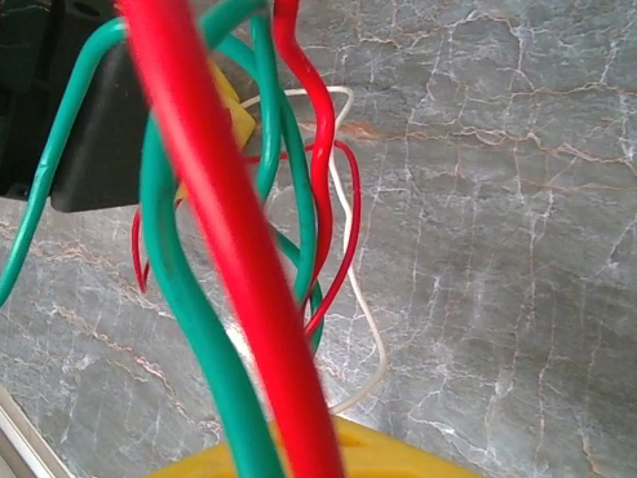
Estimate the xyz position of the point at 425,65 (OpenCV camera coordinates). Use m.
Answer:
(0.035, -0.057, 0.166)

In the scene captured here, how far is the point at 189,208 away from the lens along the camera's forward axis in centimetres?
20.3

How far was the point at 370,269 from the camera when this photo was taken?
0.168 metres

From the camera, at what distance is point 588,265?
0.140 metres

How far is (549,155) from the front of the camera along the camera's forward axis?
0.147m

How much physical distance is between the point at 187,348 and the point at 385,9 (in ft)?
0.475

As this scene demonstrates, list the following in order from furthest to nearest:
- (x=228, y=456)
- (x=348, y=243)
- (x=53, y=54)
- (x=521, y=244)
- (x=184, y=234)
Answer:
1. (x=184, y=234)
2. (x=348, y=243)
3. (x=521, y=244)
4. (x=53, y=54)
5. (x=228, y=456)

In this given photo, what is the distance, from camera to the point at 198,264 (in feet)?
0.655

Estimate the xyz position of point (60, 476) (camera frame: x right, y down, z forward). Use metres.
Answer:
(-0.117, 0.107, 0.223)

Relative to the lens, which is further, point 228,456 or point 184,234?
point 184,234

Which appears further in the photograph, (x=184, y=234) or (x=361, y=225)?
(x=184, y=234)

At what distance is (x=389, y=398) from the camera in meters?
0.161

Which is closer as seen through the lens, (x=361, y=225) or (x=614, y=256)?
(x=614, y=256)

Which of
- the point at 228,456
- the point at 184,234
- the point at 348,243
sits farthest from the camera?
the point at 184,234

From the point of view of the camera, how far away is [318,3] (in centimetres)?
18.6

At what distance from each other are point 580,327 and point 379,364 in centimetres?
6.1

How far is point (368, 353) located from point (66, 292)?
0.150m

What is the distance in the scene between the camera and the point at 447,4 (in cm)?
16.4

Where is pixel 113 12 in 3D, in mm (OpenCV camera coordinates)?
(-55, -60, 134)

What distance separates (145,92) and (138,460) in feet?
0.494

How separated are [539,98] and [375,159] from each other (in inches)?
2.08

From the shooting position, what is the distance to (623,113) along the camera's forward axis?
13.9cm
